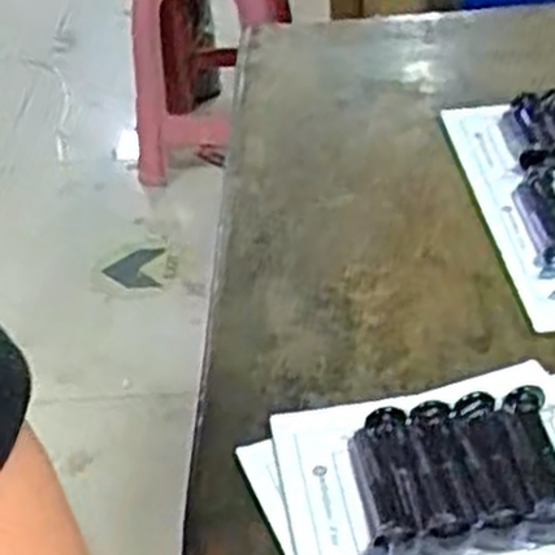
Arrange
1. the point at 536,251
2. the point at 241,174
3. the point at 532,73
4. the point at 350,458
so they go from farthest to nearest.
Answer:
the point at 532,73 > the point at 241,174 > the point at 536,251 > the point at 350,458

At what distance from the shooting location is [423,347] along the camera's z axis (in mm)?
490

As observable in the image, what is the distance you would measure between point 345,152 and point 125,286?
1206 millimetres

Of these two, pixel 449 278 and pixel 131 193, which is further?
pixel 131 193

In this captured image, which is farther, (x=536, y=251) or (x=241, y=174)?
(x=241, y=174)

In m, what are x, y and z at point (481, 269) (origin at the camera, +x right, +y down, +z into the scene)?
(0.110, -0.004, 0.533)

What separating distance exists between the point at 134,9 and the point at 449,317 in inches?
73.86

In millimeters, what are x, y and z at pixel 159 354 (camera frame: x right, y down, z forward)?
(-203, 132, 1667)

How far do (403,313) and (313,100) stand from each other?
303mm

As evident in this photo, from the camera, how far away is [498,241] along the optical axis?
546mm

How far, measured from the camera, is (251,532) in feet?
1.312

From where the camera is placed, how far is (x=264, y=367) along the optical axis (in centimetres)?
48.6

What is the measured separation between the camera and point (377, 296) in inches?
20.70

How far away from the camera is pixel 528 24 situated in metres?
0.753

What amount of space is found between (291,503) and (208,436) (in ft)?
0.197

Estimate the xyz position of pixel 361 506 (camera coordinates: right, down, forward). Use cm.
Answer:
(3.5, 9.4, 39.4)

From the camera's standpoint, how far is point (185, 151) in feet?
6.872

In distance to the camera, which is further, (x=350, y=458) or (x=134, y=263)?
(x=134, y=263)

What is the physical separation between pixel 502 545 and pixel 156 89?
1.924 meters

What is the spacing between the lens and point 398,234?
1.858ft

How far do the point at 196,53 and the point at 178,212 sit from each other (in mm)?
483

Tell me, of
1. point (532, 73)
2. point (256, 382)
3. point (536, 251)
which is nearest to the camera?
point (256, 382)

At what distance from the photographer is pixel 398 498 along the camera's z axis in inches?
15.42
